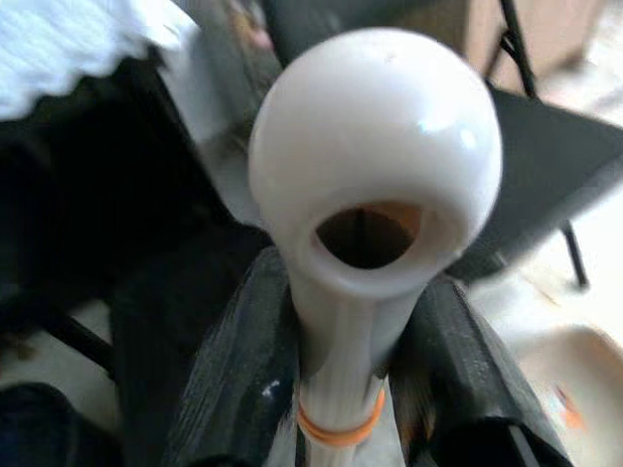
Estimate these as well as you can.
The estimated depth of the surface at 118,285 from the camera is 88 centimeters.
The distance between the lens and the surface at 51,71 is 51 centimeters.
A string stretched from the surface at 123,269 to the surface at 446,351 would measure 95 centimeters.
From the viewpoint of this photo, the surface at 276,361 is 6 centimeters away.
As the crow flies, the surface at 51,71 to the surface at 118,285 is 49 centimeters.
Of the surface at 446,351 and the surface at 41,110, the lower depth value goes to the surface at 446,351.
